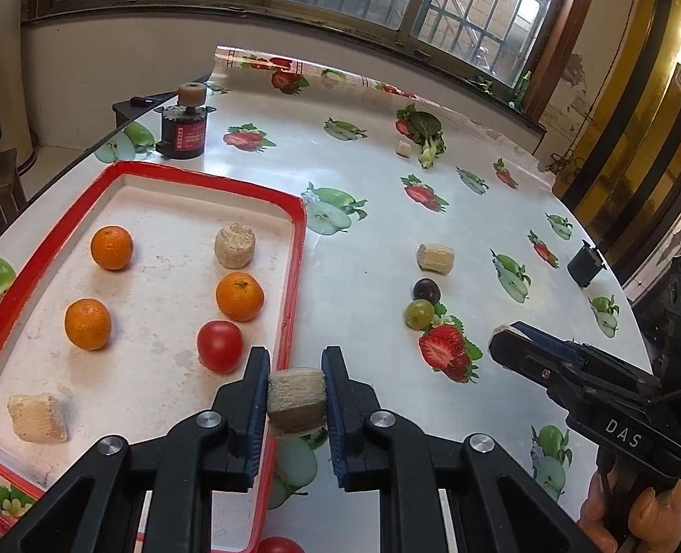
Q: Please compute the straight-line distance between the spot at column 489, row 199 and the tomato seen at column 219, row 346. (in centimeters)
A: roughly 54.9 centimeters
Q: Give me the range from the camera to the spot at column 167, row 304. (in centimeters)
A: Somewhere near 21.9 centimeters.
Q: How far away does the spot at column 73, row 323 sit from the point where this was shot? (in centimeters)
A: Maybe 15.3 centimeters.
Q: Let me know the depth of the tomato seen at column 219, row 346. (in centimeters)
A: 18.9 centimeters.
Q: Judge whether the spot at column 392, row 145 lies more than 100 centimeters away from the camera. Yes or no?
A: No
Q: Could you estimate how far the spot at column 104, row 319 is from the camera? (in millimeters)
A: The depth is 169 millimeters.
